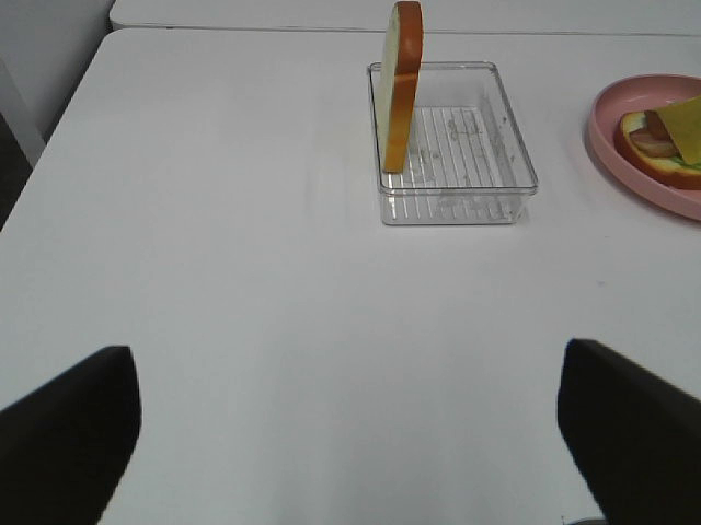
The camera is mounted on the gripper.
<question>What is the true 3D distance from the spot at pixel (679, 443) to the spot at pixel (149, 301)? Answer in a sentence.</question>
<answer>The straight-line distance between the spot at pixel (679, 443) and the spot at pixel (149, 301) is 15.7 in.</answer>
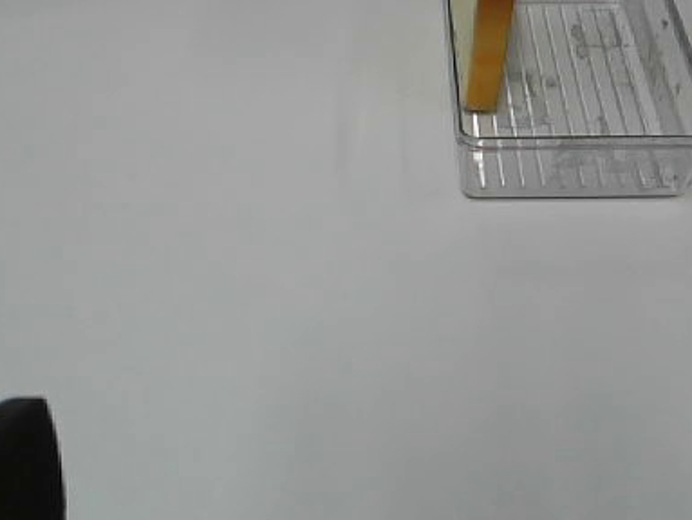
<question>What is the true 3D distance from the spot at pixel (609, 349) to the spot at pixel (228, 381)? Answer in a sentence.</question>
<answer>The straight-line distance between the spot at pixel (609, 349) and the spot at pixel (228, 381) is 7.0 in.</answer>
